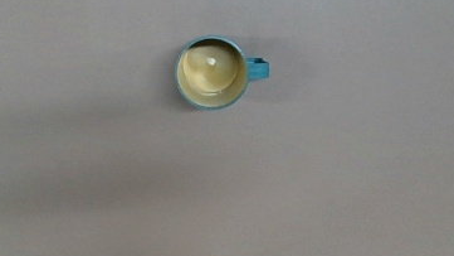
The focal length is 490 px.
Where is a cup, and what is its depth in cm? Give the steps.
Location: (214, 68)
Edges: (182, 95), (242, 49)
Size in pixels = √((242 - 182)² + (95 - 49)²) = 76 px
Real size ≈ 9.4 cm
Depth = focal length × real size / size in pixels = 490 × 9.4 / 76 = 60.6 cm
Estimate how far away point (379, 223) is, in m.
0.668
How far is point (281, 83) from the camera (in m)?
0.632
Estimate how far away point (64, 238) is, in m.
0.683
